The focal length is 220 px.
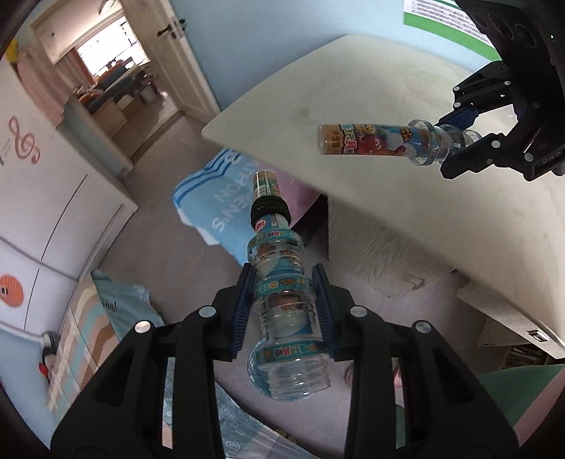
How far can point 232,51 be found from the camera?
917 millimetres

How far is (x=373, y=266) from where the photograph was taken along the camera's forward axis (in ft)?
1.960

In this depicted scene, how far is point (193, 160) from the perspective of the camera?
1.422 m

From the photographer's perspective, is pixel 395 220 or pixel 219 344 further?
pixel 395 220

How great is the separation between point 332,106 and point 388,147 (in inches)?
9.19

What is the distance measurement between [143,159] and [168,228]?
0.950 m

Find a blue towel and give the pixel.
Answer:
(215, 201)

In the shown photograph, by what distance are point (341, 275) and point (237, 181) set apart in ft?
1.863

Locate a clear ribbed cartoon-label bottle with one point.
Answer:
[282,293]

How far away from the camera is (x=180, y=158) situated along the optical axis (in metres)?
1.473

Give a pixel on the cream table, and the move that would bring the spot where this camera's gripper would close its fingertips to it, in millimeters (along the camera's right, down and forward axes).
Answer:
(441,219), offset (182, -38, 72)

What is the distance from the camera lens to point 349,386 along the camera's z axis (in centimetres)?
65.8

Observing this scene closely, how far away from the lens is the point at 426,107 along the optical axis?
287 mm

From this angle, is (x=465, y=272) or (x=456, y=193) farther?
(x=456, y=193)

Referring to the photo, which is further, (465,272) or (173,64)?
(173,64)

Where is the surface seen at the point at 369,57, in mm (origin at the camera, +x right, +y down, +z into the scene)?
(217, -418, 400)

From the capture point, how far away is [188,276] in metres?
1.017

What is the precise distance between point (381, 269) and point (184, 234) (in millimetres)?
1021

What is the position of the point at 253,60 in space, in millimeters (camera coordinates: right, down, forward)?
(-161, -862, 915)

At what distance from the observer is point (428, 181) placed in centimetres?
22.6
